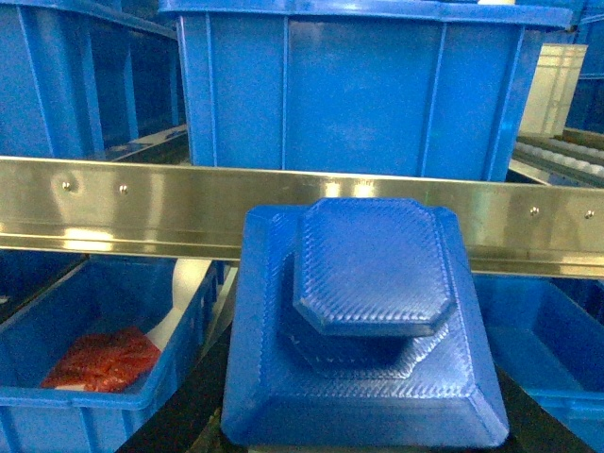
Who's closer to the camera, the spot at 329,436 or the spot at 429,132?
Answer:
The spot at 329,436
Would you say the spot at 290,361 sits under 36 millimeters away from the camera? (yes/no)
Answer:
No
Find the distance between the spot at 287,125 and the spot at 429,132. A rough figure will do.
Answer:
133 millimeters
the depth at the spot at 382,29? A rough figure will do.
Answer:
323 millimeters
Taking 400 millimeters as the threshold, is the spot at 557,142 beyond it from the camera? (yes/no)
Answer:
Yes
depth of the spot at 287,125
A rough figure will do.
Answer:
356 millimeters
